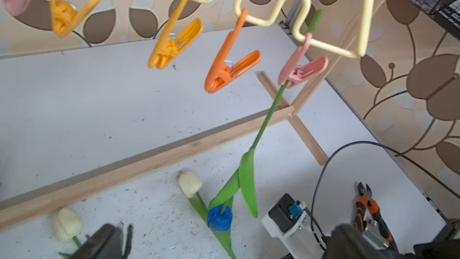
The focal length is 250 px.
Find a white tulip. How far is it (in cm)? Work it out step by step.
Pixel: (67, 224)
Edge pixels: (54, 215), (77, 236)
Size in pixels = √((77 − 54)² + (236 − 215)²) = 31 px
Physical size ≈ 4.6 cm
Distance = focal length × physical size / size in pixels = 250 × 4.6 / 31 = 37.1 cm
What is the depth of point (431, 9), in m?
0.476
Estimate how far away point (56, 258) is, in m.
0.360
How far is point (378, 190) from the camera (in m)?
0.588
